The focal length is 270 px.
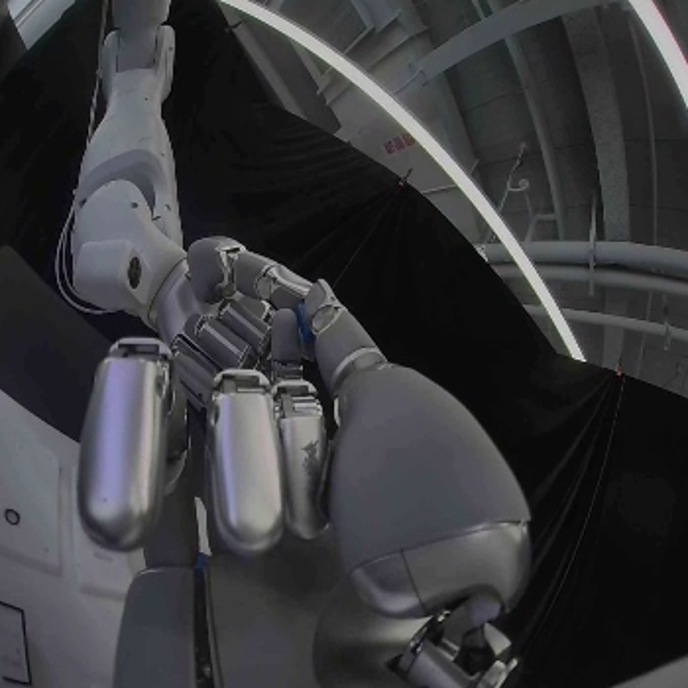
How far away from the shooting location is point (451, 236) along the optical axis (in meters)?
1.107

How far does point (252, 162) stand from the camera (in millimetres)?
904

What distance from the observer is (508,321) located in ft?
3.197

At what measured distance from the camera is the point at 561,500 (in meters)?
0.693

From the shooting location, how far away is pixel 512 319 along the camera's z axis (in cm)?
97.6

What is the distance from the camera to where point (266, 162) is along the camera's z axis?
3.031 feet
